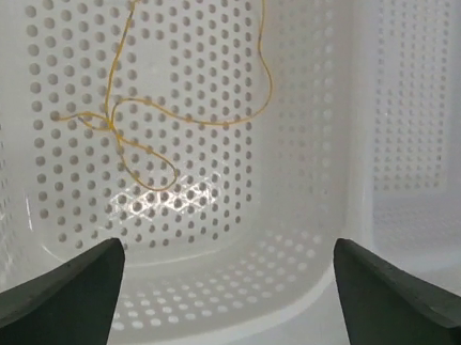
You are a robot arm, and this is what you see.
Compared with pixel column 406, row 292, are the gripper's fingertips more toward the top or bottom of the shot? top
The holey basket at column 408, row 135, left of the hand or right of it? right
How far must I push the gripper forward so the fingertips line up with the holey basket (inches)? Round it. 10 inches
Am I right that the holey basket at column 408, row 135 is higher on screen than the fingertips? yes
